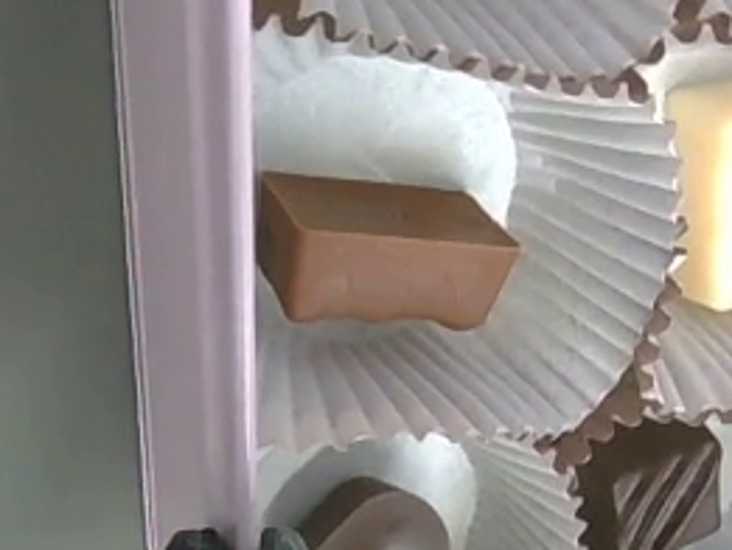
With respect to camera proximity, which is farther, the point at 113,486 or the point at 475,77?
the point at 113,486

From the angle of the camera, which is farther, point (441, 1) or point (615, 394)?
point (615, 394)

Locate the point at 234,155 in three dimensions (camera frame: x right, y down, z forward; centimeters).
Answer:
(-1.4, -1.3, 11.9)

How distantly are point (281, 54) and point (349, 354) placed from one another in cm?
4.4

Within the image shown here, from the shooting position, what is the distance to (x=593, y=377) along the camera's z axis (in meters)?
0.180

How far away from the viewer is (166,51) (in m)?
0.123

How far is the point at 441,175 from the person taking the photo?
0.175 m

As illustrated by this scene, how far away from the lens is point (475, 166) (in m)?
0.176

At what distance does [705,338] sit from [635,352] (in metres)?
0.017

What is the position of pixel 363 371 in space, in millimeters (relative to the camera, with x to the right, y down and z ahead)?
(-1, 15, 164)

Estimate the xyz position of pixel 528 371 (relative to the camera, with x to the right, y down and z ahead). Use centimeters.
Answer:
(2.5, 1.6, 17.6)

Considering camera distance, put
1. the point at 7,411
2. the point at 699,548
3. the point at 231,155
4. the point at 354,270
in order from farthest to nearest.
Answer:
1. the point at 699,548
2. the point at 7,411
3. the point at 354,270
4. the point at 231,155

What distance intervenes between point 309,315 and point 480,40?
44 mm

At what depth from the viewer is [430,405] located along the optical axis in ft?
0.544

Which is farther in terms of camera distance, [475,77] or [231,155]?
[475,77]

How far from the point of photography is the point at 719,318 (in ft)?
0.632

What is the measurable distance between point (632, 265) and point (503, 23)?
45 mm

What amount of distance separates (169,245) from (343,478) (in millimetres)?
72

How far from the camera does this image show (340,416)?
0.521 ft

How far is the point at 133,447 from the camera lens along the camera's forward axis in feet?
0.600

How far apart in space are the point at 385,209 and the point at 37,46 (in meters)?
0.055

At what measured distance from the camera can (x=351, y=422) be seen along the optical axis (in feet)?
0.521

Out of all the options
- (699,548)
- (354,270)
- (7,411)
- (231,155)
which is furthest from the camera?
(699,548)
